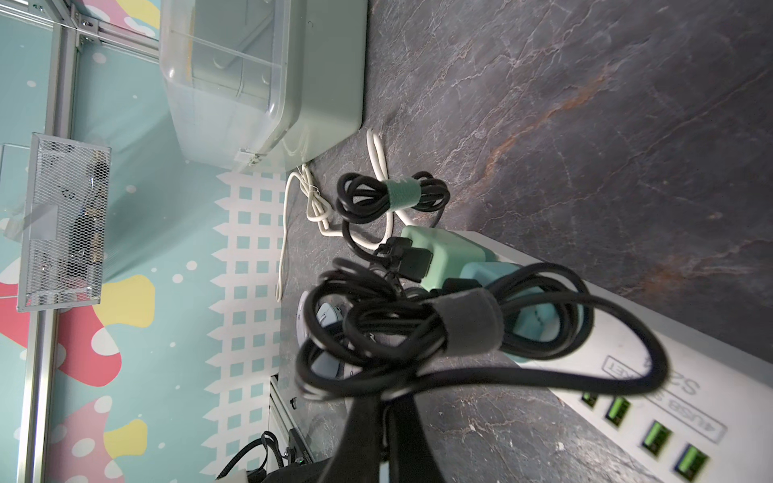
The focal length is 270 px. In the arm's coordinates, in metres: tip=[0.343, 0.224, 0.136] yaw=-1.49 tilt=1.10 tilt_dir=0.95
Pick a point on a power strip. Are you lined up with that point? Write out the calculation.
Power strip: at (696, 430)
Where the gripper would land if it went straight down: (554, 343)
Error right in the image: about 0.059 m
Error up in the image: about -0.014 m
Image right, in the arm's axes = (cos(yaw), sin(yaw)) = (cos(-1.49), sin(-1.49)) = (0.081, -0.997)
Image up, in the arm's axes = (-sin(yaw), cos(yaw)) = (0.997, 0.081)
Move = error right * image right + error up * image up = 0.059 * (0.081, -0.997) + (-0.014) * (0.997, 0.081) = (-0.009, -0.060) m
Goal = tip + move = (0.343, 0.224) + (-0.009, -0.060) = (0.334, 0.164) m
Length of the move = sqrt((-0.009)^2 + (-0.060)^2) = 0.061 m
Lined up (within 0.02 m)? 0.061 >= 0.02, so no
